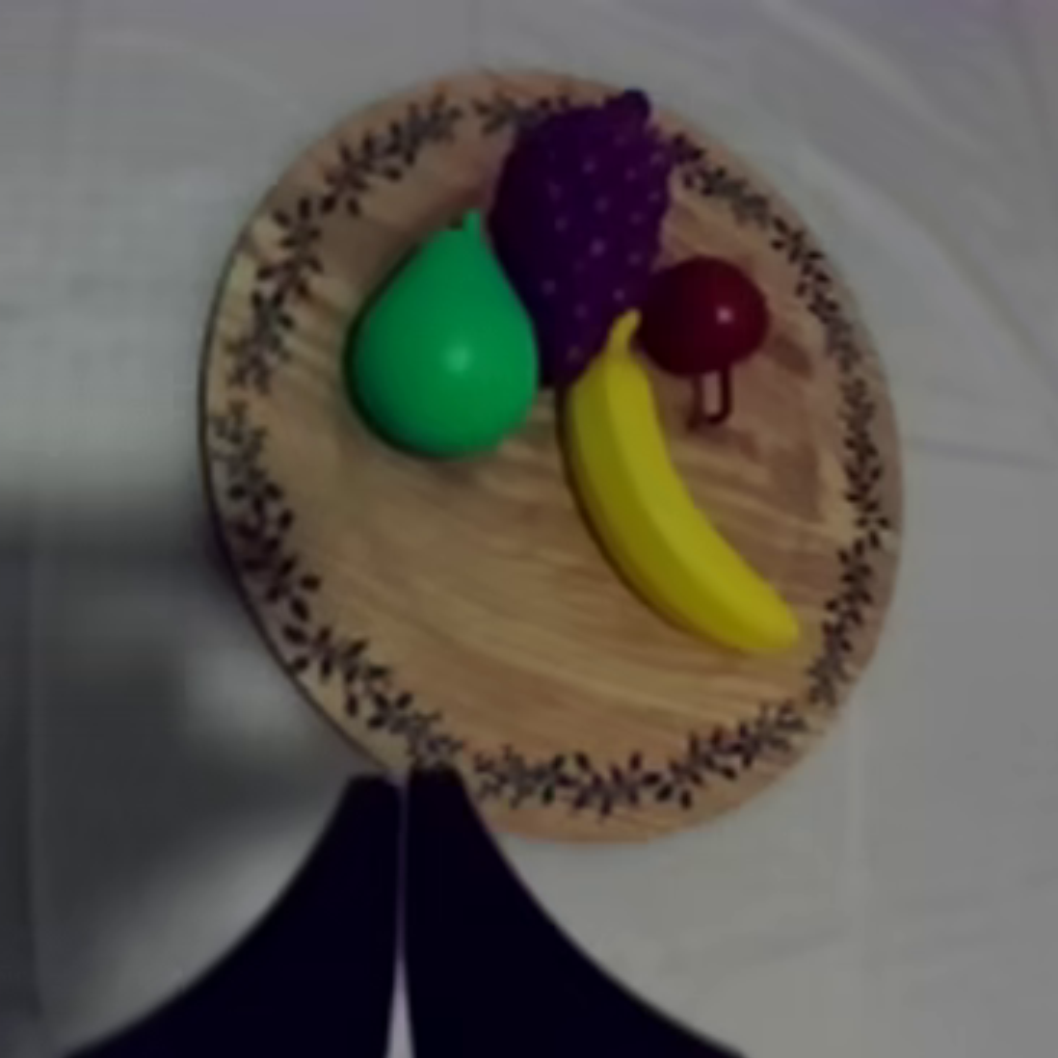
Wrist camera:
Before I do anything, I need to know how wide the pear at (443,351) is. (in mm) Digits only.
66
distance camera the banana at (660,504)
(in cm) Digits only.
39.7
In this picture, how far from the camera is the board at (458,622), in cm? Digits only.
39.8
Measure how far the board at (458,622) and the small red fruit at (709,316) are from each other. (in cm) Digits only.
15.2
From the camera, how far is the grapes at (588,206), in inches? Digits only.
15.4
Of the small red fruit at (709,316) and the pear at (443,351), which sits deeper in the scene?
small red fruit
